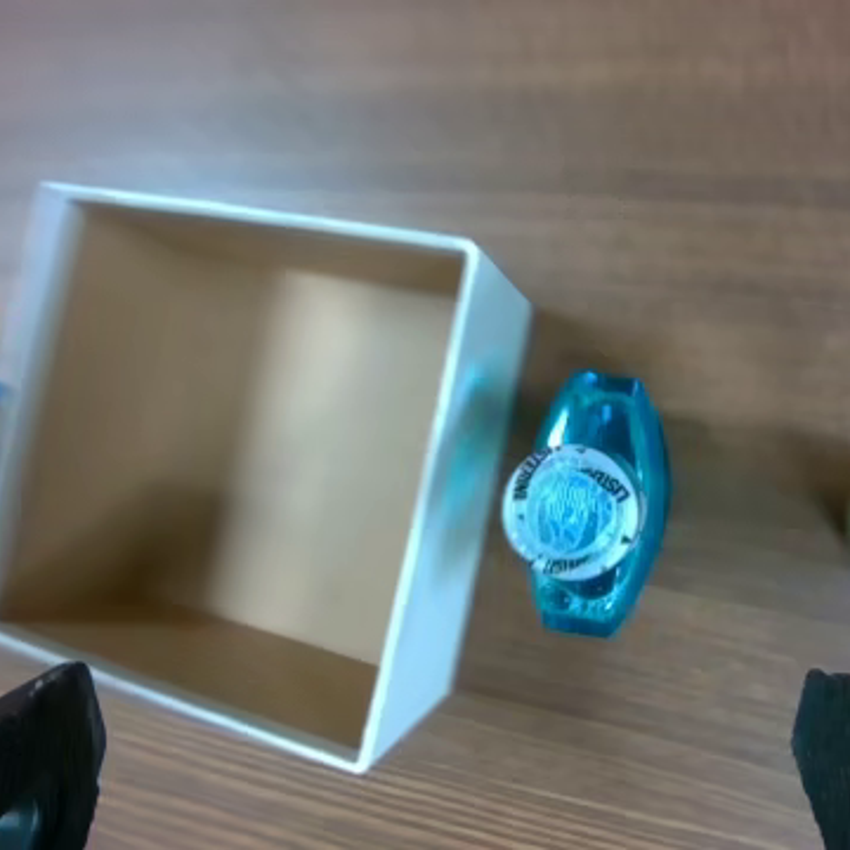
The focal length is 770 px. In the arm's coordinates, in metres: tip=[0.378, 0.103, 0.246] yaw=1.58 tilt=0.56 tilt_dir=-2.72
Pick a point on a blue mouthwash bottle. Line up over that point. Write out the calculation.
Blue mouthwash bottle: at (586, 487)
Where the gripper would land: (575, 585)
Offset right in the picture ≈ 0.007 m
Offset up in the picture ≈ 0.027 m
Picture right, in the arm's axes = (cos(yaw), sin(yaw)) = (cos(1.58), sin(1.58)) = (-0.009, 1.000)
Picture up, in the arm's axes = (-sin(yaw), cos(yaw)) = (-1.000, -0.009)
Move = offset right × picture right + offset up × picture up = 0.007 × (-0.009, 1.000) + 0.027 × (-1.000, -0.009) = (-0.027, 0.007) m
Goal = tip + move = (0.378, 0.103) + (-0.027, 0.007) = (0.351, 0.110) m
Distance to move = √((-0.027)² + 0.007²) = 0.028 m
Lined up before the move (within 0.02 m)? 0.028 ≥ 0.02, so no
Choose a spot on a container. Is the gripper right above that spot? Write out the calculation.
Container: at (246, 440)
Where the gripper would land: (575, 585)
Offset right in the picture ≈ -0.183 m
Offset up in the picture ≈ 0.050 m
Picture right, in the arm's axes = (cos(yaw), sin(yaw)) = (cos(1.58), sin(1.58)) = (-0.009, 1.000)
Picture up, in the arm's axes = (-sin(yaw), cos(yaw)) = (-1.000, -0.009)
Move = offset right × picture right + offset up × picture up = -0.183 × (-0.009, 1.000) + 0.050 × (-1.000, -0.009) = (-0.048, -0.183) m
Goal = tip + move = (0.378, 0.103) + (-0.048, -0.183) = (0.330, -0.080) m
Distance to move = √((-0.048)² + (-0.183)²) = 0.189 m
Lined up (within 0.02 m)? 0.189 ≥ 0.02, so no
